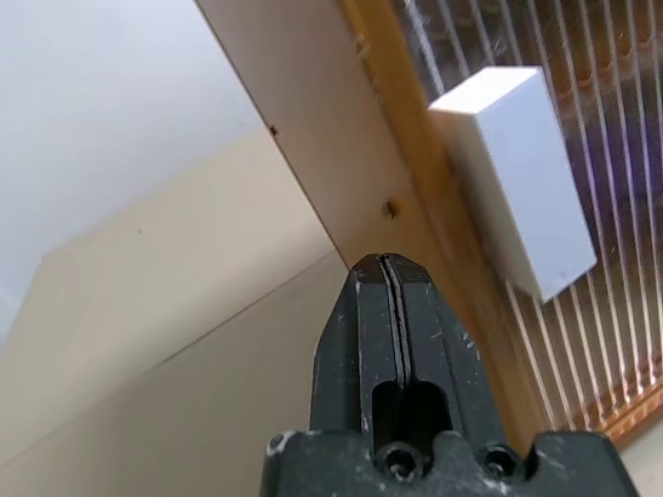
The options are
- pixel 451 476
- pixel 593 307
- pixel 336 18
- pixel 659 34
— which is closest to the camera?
pixel 451 476

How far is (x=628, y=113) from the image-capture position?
13.0 centimetres

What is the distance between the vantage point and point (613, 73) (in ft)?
0.403

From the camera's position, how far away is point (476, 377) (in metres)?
0.069

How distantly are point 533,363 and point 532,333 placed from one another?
13mm

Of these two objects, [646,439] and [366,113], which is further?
[646,439]

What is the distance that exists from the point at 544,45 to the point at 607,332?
10.9 cm

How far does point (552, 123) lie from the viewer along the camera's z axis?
0.102m

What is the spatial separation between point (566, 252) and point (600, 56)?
0.053 meters

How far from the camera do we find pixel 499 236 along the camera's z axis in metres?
0.115

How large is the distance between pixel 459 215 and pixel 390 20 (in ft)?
0.159

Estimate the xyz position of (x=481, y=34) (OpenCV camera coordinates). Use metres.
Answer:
(0.032, -0.045, 0.099)

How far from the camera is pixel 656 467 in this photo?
0.187 meters

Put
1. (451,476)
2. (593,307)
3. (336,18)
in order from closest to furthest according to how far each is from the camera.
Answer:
(451,476) → (336,18) → (593,307)

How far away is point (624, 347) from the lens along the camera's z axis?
0.575 ft

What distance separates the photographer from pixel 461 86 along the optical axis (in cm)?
10.5

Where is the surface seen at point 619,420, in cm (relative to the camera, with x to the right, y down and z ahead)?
(11.9, 7.1, 19.0)

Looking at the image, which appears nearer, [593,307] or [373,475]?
[373,475]

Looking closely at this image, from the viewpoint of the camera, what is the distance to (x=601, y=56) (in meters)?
0.120

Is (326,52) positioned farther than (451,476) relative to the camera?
Yes

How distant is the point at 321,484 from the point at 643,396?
0.191 metres

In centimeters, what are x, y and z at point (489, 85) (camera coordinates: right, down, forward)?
(3.4, -3.5, 10.1)

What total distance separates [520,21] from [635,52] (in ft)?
0.131
